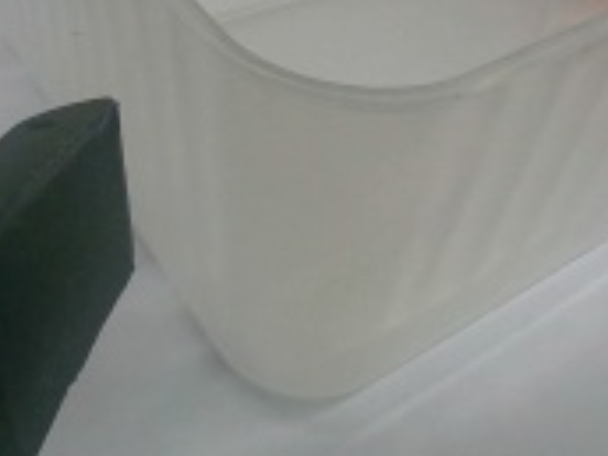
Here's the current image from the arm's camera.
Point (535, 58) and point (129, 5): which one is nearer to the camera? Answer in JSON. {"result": "point (535, 58)"}
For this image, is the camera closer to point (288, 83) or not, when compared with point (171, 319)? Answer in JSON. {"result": true}
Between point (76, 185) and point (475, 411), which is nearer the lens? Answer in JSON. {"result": "point (76, 185)"}
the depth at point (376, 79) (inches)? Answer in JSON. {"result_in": 8}
